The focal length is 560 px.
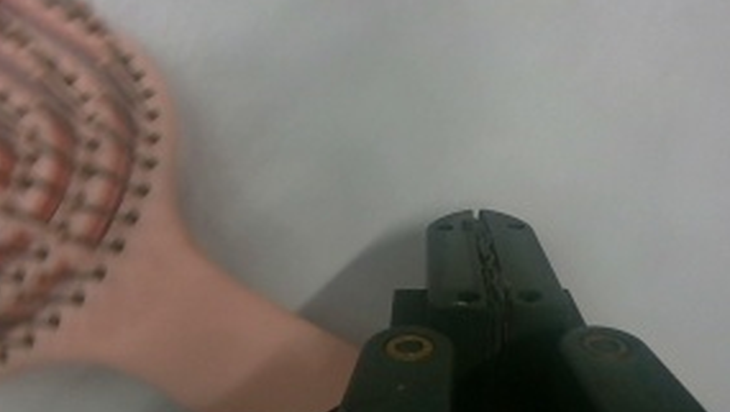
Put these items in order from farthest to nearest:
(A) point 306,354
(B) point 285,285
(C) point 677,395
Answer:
(B) point 285,285, (A) point 306,354, (C) point 677,395

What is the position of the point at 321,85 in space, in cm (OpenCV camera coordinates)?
(-0.9, -2.5, 11.9)

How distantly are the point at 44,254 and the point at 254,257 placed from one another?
3.6cm

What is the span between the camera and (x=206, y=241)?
112mm

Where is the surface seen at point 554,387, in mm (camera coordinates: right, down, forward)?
(25, 24, 69)

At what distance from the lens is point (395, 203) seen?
0.114 meters

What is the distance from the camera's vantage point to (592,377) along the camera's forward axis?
6.2 cm

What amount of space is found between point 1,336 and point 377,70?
8.1cm

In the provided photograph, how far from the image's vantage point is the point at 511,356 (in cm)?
7.2

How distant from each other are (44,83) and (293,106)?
4.3cm

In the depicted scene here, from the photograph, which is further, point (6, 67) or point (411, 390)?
point (6, 67)

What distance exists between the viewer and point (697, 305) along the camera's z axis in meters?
0.110

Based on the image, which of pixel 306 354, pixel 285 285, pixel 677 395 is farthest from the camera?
pixel 285 285

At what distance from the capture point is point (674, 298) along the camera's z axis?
0.110 m

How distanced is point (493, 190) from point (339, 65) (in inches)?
1.64

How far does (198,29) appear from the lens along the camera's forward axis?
0.397 feet

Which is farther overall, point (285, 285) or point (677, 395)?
point (285, 285)

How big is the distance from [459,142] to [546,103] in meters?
0.021

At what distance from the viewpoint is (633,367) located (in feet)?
0.209

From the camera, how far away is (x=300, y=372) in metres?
0.086

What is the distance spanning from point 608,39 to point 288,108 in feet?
0.237

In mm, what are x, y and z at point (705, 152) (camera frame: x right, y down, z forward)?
(76, -12, 117)
